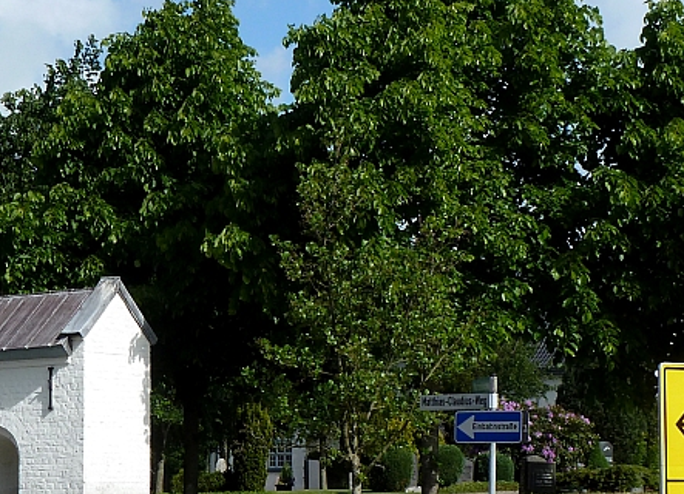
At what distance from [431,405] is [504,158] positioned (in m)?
10.5

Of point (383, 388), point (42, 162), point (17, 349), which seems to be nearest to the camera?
point (383, 388)

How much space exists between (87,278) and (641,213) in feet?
31.2

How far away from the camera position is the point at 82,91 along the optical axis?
25.9 m

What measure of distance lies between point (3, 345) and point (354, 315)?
7.54m

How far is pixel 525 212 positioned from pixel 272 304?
15.6 ft

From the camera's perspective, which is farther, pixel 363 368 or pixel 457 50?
pixel 457 50

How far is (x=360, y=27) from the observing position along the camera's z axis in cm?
2330

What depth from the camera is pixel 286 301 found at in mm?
22560

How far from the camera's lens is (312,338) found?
53.4 ft

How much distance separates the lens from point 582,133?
80.7 feet

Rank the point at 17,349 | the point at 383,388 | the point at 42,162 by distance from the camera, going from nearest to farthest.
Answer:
1. the point at 383,388
2. the point at 17,349
3. the point at 42,162

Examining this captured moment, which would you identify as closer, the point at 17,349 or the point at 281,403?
the point at 281,403

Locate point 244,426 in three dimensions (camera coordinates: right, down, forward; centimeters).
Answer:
(-297, 550, 4351)

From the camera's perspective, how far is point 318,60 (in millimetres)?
23039

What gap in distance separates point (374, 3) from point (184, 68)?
393cm

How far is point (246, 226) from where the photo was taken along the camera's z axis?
23220 mm

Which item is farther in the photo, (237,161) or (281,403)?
(237,161)

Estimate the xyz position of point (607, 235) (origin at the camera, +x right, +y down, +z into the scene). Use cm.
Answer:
(429, -18, 2332)

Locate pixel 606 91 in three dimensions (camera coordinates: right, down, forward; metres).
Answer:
(4.46, -2.62, 24.49)

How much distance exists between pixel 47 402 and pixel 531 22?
10.6m

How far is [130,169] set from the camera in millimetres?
24966

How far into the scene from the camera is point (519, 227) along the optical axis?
2324 centimetres
